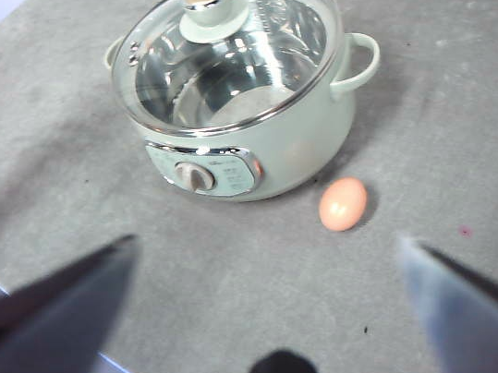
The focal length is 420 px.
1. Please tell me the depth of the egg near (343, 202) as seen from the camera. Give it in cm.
40.4 centimetres.
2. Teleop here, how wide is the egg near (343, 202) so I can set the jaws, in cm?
4.6 centimetres.
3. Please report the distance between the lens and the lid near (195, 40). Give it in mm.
388 millimetres.
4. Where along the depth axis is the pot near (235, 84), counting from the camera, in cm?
53.4 centimetres.
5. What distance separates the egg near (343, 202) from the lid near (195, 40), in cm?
20.8 centimetres.
